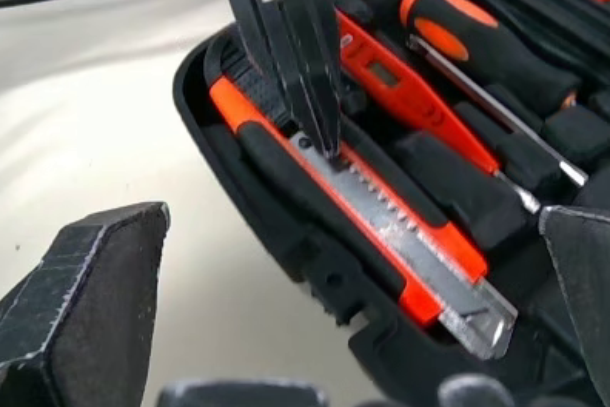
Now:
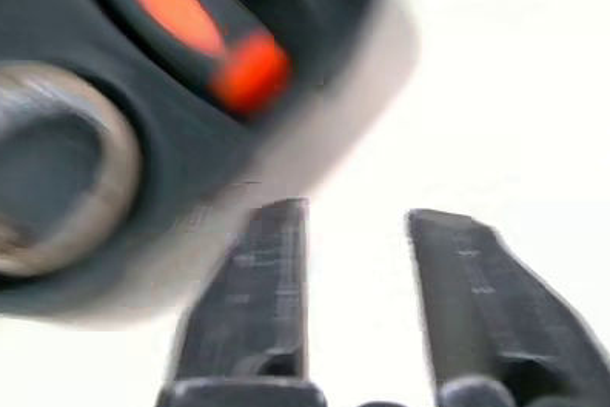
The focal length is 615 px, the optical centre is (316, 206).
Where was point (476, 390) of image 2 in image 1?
on the gripper
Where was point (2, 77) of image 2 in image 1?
hidden
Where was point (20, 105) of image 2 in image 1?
out of view
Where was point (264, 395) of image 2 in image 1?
on the gripper
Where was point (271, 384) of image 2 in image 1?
on the gripper
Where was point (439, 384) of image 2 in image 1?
on the gripper
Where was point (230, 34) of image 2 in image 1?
out of view
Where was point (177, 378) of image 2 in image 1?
on the gripper
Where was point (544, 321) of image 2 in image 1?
on the gripper
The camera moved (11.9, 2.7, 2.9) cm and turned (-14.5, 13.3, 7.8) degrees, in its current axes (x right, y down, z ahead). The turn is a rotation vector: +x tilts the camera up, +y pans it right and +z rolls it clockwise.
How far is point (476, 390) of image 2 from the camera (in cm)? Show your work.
Match in image 1: it moves with the camera, so can't triangulate
Estimated depth ≈ 5.9 cm
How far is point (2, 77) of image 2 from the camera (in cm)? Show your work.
Match in image 1: hidden, so can't triangulate
Estimated depth ≈ 15.1 cm
